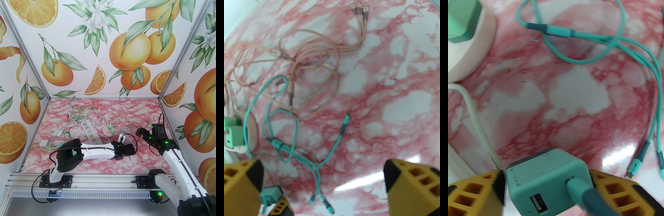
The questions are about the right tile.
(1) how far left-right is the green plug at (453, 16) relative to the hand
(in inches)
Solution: 2.1 inches left.
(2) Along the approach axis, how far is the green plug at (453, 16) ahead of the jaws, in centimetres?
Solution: 3.0 centimetres.
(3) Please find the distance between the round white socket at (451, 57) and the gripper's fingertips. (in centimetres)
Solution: 11.6 centimetres.
